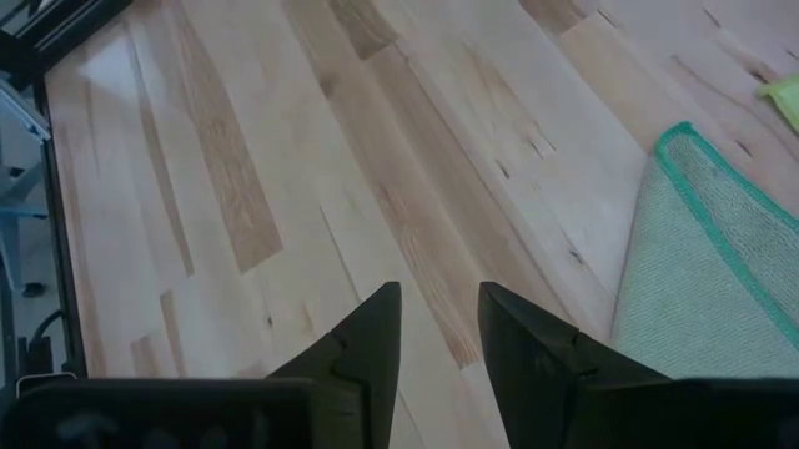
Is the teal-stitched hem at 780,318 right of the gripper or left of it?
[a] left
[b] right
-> b
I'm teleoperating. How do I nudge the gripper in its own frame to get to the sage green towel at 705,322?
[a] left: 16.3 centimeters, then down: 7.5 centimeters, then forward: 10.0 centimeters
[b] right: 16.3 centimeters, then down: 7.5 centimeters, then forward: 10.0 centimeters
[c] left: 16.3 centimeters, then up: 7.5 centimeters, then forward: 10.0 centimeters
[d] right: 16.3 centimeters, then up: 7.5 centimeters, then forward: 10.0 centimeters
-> b
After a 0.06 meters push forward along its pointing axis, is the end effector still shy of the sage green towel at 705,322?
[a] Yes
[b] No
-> a
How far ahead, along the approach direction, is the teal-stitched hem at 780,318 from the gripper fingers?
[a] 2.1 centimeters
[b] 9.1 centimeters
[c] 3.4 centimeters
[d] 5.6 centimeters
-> b
